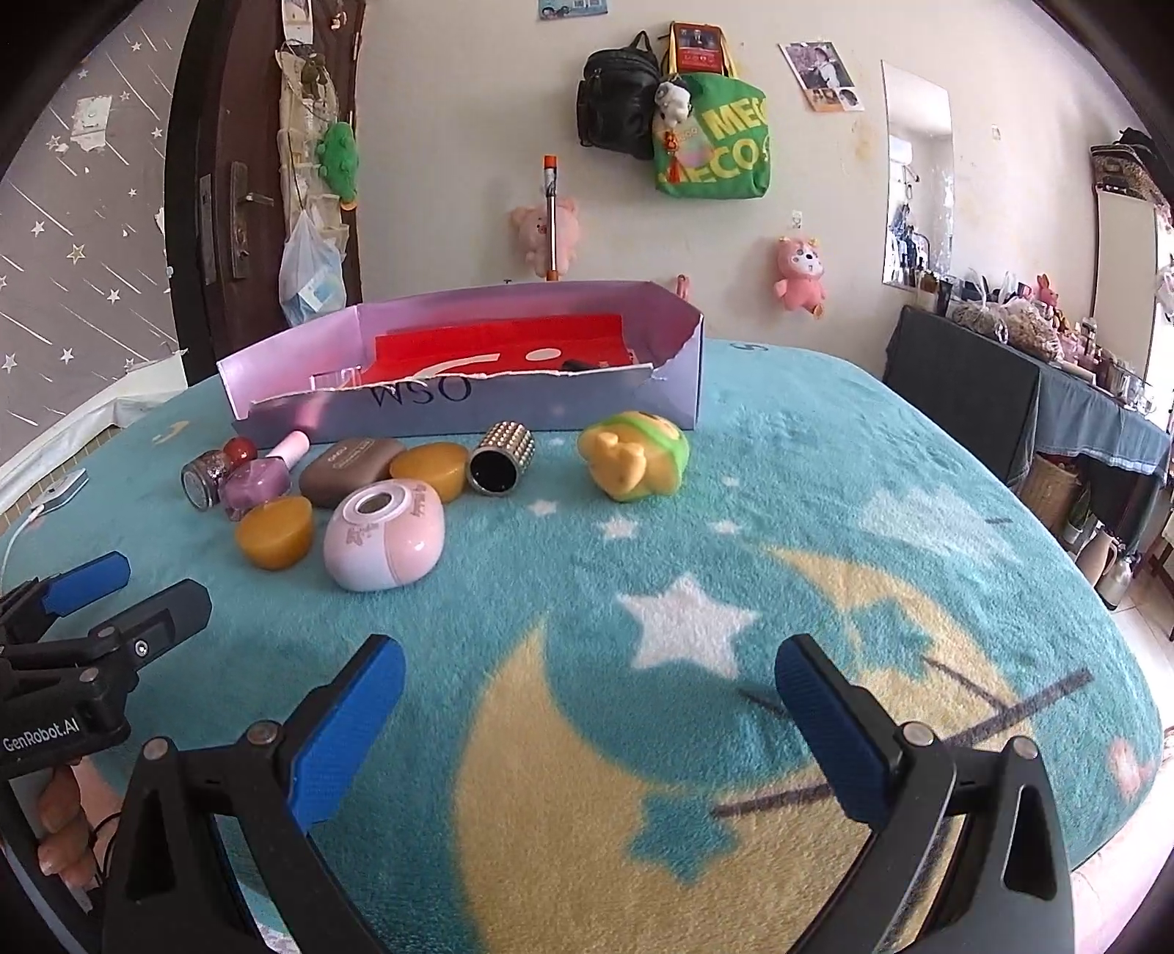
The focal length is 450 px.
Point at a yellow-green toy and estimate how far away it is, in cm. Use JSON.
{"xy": [637, 455], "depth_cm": 16.6}
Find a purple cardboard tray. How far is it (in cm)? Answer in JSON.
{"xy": [275, 379], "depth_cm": 28.3}
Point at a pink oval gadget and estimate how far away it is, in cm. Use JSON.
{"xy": [385, 534], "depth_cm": 13.4}
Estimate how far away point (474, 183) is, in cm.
106.0
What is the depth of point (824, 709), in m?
0.078
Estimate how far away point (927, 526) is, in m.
0.164
